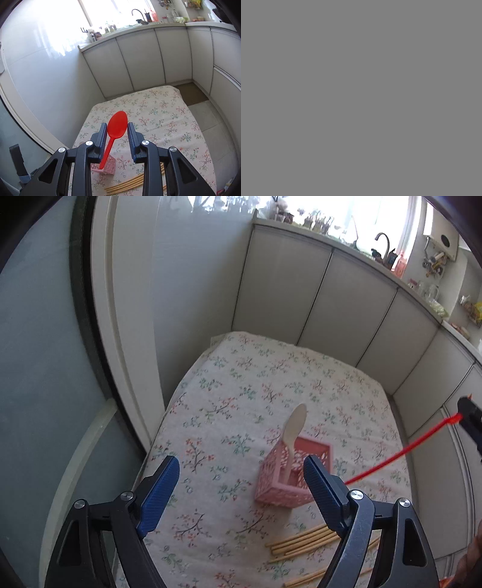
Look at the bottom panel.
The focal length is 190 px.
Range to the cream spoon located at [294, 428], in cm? 20.8
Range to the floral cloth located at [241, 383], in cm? 41.8
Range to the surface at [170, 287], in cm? 34.7
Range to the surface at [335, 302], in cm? 76.2
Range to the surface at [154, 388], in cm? 24.3
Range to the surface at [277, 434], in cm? 34.8
